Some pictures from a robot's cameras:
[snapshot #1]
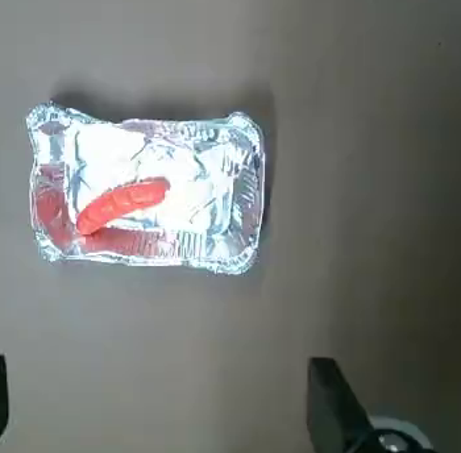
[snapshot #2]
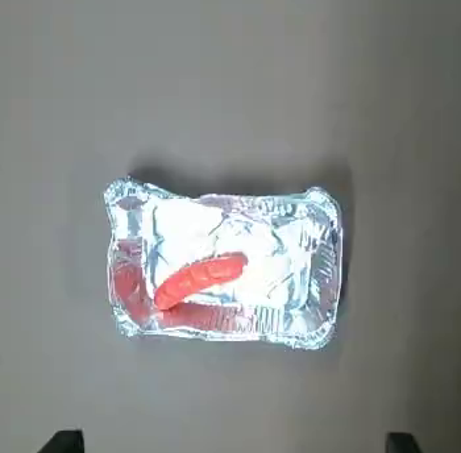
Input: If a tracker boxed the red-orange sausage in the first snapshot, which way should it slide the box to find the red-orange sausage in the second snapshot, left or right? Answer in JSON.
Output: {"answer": "right"}
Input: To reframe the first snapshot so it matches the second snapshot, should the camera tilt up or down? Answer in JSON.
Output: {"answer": "up"}
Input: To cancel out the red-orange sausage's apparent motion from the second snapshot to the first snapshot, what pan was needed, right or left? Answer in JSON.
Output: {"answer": "left"}
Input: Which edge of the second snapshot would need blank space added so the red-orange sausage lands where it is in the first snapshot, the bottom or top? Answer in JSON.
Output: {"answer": "bottom"}
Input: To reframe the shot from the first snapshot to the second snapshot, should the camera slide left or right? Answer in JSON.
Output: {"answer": "left"}
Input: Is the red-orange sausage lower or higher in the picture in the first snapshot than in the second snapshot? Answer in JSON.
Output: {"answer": "higher"}
